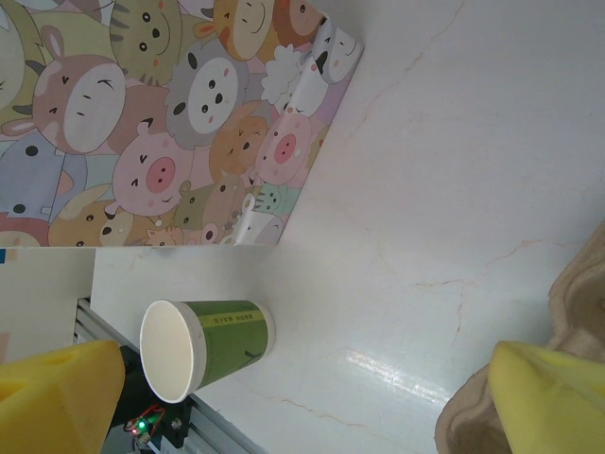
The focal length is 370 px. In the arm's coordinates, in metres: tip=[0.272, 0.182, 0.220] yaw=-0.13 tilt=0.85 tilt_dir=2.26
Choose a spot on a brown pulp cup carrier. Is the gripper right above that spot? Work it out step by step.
Brown pulp cup carrier: at (469, 427)
Where the gripper would land: (499, 294)
Gap right in the image: about -0.013 m
Gap up in the image: about -0.081 m
Image right, in the arm's axes = (cos(yaw), sin(yaw)) = (cos(-0.13), sin(-0.13)) = (0.992, -0.130)
Image up, in the arm's axes = (-sin(yaw), cos(yaw)) = (0.130, 0.992)
Move = gap right * image right + gap up * image up = -0.013 * (0.992, -0.130) + (-0.081) * (0.130, 0.992) = (-0.023, -0.079) m
New position = tip + move = (0.272, 0.182) + (-0.023, -0.079) = (0.249, 0.103) m
Length of the move = sqrt((-0.023)^2 + (-0.079)^2) = 0.082 m
Lined up (within 0.02 m)? 0.082 >= 0.02, so no
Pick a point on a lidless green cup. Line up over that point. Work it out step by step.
Lidless green cup: at (196, 342)
Where the gripper would land: (499, 294)
Gap right in the image: about -0.202 m
Gap up in the image: about -0.046 m
Image right, in the arm's axes = (cos(yaw), sin(yaw)) = (cos(-0.13), sin(-0.13)) = (0.992, -0.130)
Image up, in the arm's axes = (-sin(yaw), cos(yaw)) = (0.130, 0.992)
Move = gap right * image right + gap up * image up = -0.202 * (0.992, -0.130) + (-0.046) * (0.130, 0.992) = (-0.206, -0.019) m
New position = tip + move = (0.272, 0.182) + (-0.206, -0.019) = (0.066, 0.163) m
Length of the move = sqrt((-0.206)^2 + (-0.019)^2) = 0.207 m
Already lined up (within 0.02 m)? 0.207 >= 0.02, so no
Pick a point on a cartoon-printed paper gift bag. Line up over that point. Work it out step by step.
Cartoon-printed paper gift bag: at (164, 122)
Where the gripper would land: (499, 294)
Gap right in the image: about -0.156 m
Gap up in the image: about 0.111 m
Image right, in the arm's axes = (cos(yaw), sin(yaw)) = (cos(-0.13), sin(-0.13)) = (0.992, -0.130)
Image up, in the arm's axes = (-sin(yaw), cos(yaw)) = (0.130, 0.992)
Move = gap right * image right + gap up * image up = -0.156 * (0.992, -0.130) + 0.111 * (0.130, 0.992) = (-0.140, 0.130) m
New position = tip + move = (0.272, 0.182) + (-0.140, 0.130) = (0.132, 0.312) m
Length of the move = sqrt((-0.140)^2 + 0.130^2) = 0.191 m
Already lined up (within 0.02 m)? 0.191 >= 0.02, so no
